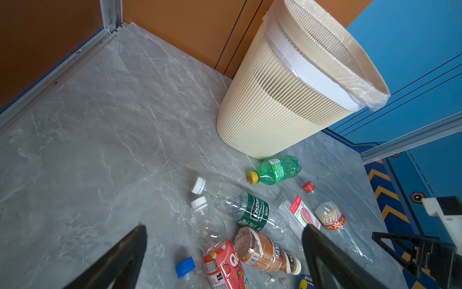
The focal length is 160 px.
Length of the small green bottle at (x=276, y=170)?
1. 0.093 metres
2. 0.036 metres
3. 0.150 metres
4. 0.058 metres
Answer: 3
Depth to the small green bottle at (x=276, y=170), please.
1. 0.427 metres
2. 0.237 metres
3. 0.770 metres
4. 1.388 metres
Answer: 1
